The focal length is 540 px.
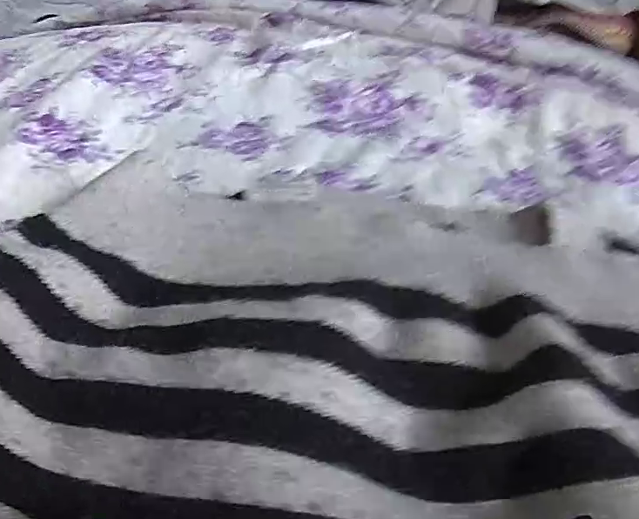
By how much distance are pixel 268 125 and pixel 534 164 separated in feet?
0.533

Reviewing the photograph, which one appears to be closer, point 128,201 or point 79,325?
point 79,325

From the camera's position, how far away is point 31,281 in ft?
0.524

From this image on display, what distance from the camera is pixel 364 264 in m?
0.185

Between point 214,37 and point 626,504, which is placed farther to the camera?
point 214,37

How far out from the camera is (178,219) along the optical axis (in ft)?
0.672

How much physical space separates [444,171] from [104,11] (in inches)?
15.31

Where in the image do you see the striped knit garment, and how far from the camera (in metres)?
[326, 430], 0.124 metres

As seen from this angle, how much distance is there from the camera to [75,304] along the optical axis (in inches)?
6.47

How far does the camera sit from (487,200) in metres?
0.269

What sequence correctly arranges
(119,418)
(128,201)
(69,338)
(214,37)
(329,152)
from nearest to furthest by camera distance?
(119,418)
(69,338)
(128,201)
(329,152)
(214,37)

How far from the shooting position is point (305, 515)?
107mm

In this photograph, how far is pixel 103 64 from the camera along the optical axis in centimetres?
34.0

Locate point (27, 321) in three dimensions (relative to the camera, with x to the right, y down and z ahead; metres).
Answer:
(-0.092, 0.015, 0.150)

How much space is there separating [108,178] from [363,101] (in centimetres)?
18.5

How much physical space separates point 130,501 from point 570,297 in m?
0.156

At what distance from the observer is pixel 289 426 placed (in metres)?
0.123

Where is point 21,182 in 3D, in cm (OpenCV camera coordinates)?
(-14.8, -4.6, 24.0)
